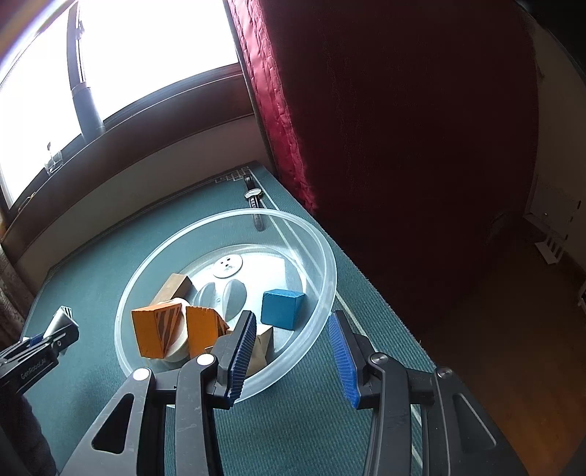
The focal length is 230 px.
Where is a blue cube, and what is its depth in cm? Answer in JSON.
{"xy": [282, 307], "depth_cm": 18.0}
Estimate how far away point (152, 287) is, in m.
0.23
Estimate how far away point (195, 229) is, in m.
0.27
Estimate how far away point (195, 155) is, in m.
0.47
